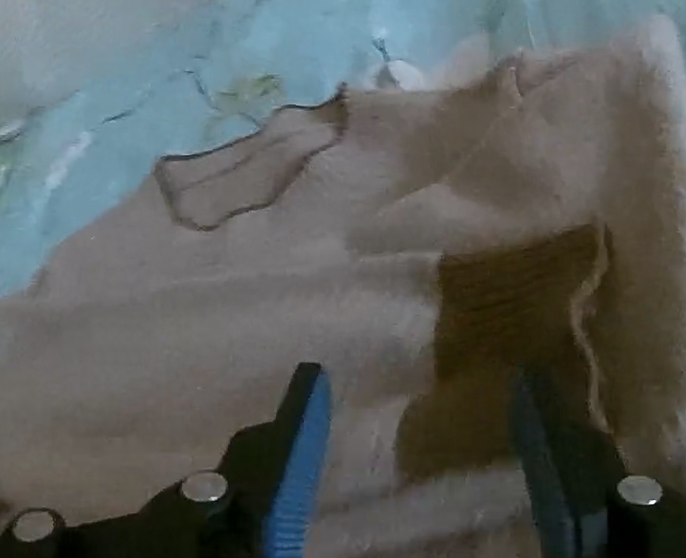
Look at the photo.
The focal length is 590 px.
Q: Between the spot at pixel (180, 523) and the spot at pixel (640, 222), how much farther out is the latter? Round it.
A: 0.08 m.
Q: What's the z-distance of the brown ribbed cuff at (509, 305) from the camera? Round it.
A: 0.17 m.
Q: For the spot at pixel (398, 193) and the spot at pixel (410, 454), how much farther from the camera is the first? Round it.
A: 0.08 m.
Q: Report the depth value at the spot at pixel (408, 496). Round it.
A: 0.16 m.
Q: What is the depth value of the spot at pixel (131, 234)? Round it.
A: 0.36 m.
Q: What's the distance between the brown ribbed cuff at (509, 305) and the spot at pixel (640, 222)? Round it.
A: 0.05 m.
Q: What depth would a depth sensor at the camera report for the spot at pixel (647, 197)? Round it.
A: 0.15 m.
Q: If you stretched a string from the spot at pixel (131, 234) straight to the spot at pixel (408, 496), how long would it be? Round it.
A: 0.27 m.
